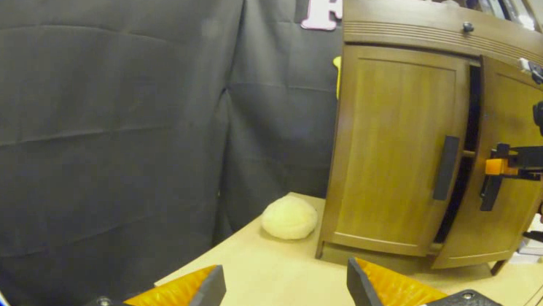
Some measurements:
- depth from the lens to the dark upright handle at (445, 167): 15.2 in
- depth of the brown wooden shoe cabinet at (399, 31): 15.1 in
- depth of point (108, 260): 24.4 in
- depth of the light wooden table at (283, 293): 18.1 in
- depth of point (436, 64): 14.5 in
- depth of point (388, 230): 18.7 in
